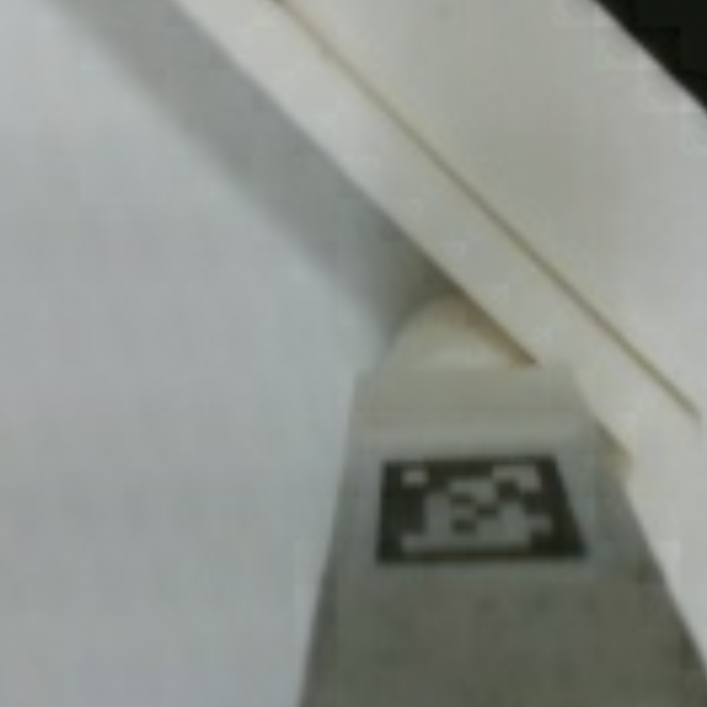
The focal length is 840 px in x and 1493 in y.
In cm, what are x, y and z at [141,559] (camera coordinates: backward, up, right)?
(-16.4, -2.2, -4.0)

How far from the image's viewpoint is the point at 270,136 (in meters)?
0.150

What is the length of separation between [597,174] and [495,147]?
0.014 m

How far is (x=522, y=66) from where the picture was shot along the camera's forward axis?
0.116m

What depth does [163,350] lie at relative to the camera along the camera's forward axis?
0.518ft

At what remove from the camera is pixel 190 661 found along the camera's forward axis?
16.5cm

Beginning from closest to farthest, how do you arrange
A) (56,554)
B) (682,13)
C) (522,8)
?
(522,8)
(682,13)
(56,554)

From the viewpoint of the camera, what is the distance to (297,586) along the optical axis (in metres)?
0.160

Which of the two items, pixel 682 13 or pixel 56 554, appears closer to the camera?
pixel 682 13

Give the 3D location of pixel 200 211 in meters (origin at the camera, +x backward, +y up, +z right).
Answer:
(-0.153, 0.014, -0.027)

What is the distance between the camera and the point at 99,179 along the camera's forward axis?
155 mm

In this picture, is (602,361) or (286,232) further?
(286,232)

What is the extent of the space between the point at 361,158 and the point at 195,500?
0.058 m

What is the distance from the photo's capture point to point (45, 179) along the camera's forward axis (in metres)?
0.157

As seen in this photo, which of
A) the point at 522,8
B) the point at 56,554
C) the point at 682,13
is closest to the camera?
the point at 522,8

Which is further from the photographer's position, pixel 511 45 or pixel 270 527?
pixel 270 527

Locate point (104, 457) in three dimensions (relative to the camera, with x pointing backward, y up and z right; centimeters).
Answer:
(-16.2, -1.1, -4.6)

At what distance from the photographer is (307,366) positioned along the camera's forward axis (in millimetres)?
154

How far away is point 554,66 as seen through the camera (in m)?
0.116

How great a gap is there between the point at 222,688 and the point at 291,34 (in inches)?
3.05

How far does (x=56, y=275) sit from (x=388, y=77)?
7.2 centimetres
